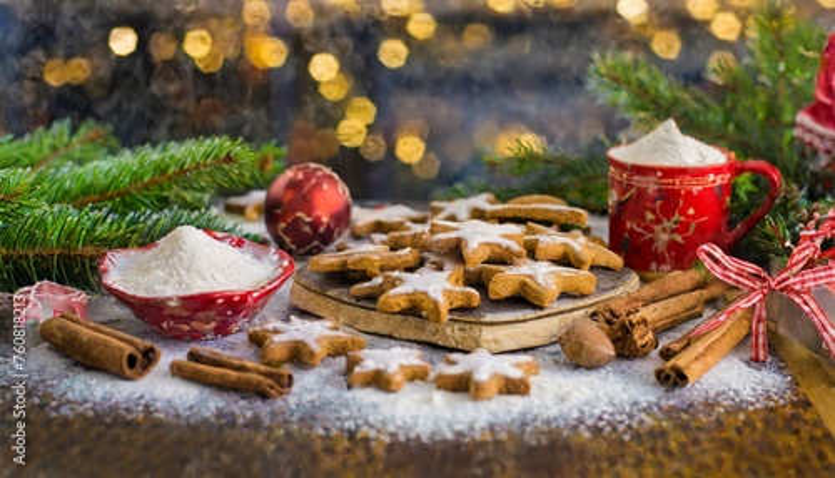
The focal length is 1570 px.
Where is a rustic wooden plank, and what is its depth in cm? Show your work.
Pixel: (461, 323)
Opposite edges: (291, 300), (635, 286)
Size in the image = √((635 − 291)² + (300 − 286)²) = 344 px
Physical size ≈ 21.6 cm
Distance = focal length × physical size ÷ size in the image = 1570 × 21.6 ÷ 344 = 98.6 cm
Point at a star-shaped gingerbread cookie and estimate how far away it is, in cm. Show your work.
Pixel: (420, 293)
Opposite edges: (351, 289), (480, 296)
Size in the image = √((480 − 351)² + (296 − 289)²) = 129 px
Physical size ≈ 8.0 cm
Distance = focal length × physical size ÷ size in the image = 1570 × 8.0 ÷ 129 = 97.4 cm
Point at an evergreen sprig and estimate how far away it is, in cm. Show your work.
Pixel: (157, 174)
Opposite edges: (44, 188), (261, 162)
Size in the image = √((261 − 44)² + (188 − 162)²) = 219 px
Physical size ≈ 15.6 cm
Distance = focal length × physical size ÷ size in the image = 1570 × 15.6 ÷ 219 = 111.8 cm
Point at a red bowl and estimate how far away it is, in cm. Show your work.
Pixel: (199, 305)
Opposite edges: (107, 291), (291, 276)
Size in the image = √((291 − 107)² + (291 − 276)²) = 185 px
Physical size ≈ 11.4 cm
Distance = focal length × physical size ÷ size in the image = 1570 × 11.4 ÷ 185 = 96.7 cm
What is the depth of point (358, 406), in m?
0.89
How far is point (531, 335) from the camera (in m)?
0.98
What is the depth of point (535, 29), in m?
1.34
